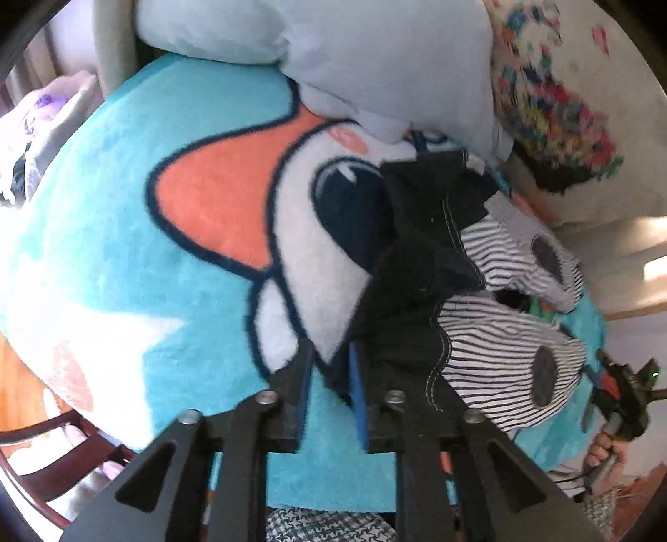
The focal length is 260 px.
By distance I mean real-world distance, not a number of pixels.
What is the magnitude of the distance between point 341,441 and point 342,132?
23.4 centimetres

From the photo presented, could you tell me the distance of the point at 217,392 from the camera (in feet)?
0.418

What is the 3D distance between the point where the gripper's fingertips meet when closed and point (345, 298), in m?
0.040

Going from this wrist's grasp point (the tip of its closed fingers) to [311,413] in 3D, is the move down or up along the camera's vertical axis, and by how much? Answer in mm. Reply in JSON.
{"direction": "down", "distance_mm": 49}

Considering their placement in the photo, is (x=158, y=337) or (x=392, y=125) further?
(x=392, y=125)

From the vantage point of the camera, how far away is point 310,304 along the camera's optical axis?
0.154m

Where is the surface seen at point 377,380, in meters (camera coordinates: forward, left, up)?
(0.087, -0.017, -0.037)

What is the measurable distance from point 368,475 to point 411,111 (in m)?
0.305

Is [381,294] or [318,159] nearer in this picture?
[381,294]

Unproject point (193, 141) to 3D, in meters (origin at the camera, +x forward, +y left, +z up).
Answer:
(0.145, 0.099, 0.097)

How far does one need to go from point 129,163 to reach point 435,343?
9.42 inches

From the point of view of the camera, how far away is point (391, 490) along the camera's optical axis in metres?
0.147

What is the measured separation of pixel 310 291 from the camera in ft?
0.511

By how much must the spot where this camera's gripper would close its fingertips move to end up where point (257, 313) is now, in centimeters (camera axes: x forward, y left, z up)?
(1.3, 4.3, 1.4)

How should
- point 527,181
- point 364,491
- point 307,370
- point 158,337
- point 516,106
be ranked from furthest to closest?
point 527,181
point 516,106
point 364,491
point 158,337
point 307,370

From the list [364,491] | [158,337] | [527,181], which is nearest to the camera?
[158,337]

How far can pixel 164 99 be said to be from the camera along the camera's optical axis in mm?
140

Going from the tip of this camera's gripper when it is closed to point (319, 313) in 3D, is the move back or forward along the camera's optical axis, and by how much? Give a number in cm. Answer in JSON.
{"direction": "forward", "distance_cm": 2.5}

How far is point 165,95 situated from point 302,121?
12.7 cm

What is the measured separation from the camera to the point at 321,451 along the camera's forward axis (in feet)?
0.457

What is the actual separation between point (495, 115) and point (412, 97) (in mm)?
108

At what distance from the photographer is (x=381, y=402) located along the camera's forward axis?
75 mm

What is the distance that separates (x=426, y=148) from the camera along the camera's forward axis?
0.222 metres

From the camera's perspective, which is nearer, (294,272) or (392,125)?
(294,272)

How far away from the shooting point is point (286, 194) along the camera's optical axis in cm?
16.2

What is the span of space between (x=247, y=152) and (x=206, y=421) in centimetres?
16.4

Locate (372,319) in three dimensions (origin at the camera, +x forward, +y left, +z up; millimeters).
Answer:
(138, -23, -23)
